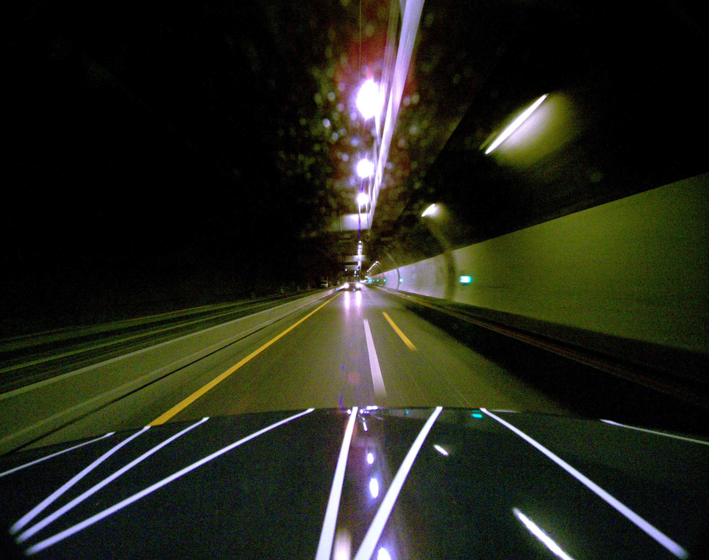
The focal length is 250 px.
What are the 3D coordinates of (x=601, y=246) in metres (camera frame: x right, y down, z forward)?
(5.84, -0.87, 5.92)

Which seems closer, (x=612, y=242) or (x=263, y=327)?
(x=612, y=242)

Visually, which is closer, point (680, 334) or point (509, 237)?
point (680, 334)

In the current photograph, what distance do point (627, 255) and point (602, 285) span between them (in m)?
0.88

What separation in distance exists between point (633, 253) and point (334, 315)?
32.2ft

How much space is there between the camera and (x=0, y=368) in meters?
5.47

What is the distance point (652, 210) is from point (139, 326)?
16225 millimetres

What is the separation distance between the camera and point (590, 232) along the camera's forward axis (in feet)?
20.2

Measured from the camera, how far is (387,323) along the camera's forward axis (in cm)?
921

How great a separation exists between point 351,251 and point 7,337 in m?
50.3

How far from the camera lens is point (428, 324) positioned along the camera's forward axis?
28.7 ft

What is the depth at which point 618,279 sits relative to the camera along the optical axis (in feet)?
18.3

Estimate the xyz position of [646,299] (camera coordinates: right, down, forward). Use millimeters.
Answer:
(5884, 344, 5044)

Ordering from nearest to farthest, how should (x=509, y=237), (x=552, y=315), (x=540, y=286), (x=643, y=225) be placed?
1. (x=643, y=225)
2. (x=552, y=315)
3. (x=540, y=286)
4. (x=509, y=237)

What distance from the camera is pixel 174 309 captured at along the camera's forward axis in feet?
47.9

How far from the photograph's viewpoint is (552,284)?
296 inches

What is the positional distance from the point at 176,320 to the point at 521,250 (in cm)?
1535

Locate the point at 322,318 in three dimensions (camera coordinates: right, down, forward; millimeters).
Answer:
(-1524, 1590, 11243)

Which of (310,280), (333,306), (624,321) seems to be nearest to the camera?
(624,321)

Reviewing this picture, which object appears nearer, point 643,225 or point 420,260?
point 643,225

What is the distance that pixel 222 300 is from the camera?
19.9m

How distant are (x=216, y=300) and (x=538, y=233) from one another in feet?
65.7

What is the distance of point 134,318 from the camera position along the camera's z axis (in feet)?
39.1
